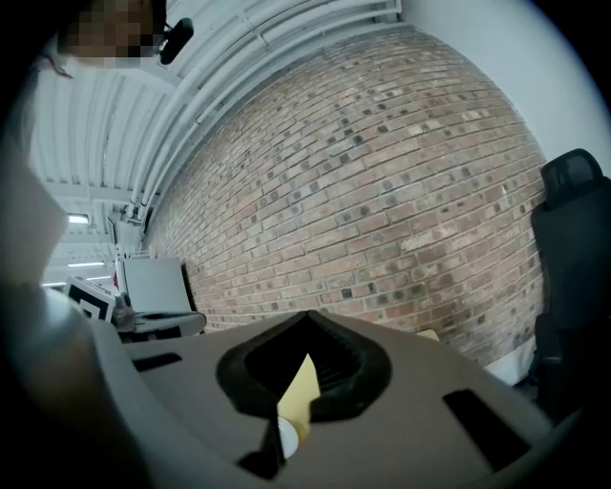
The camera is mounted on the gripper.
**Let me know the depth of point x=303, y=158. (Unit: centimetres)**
Approx. 63.2 cm

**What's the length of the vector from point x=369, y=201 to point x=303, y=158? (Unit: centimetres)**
Approx. 37.0 cm

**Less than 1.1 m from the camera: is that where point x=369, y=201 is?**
Yes

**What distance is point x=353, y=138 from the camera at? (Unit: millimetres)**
Approx. 537 mm

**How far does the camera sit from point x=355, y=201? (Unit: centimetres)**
Approx. 54.3 cm

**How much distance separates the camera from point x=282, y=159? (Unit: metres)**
Approx. 0.678 m

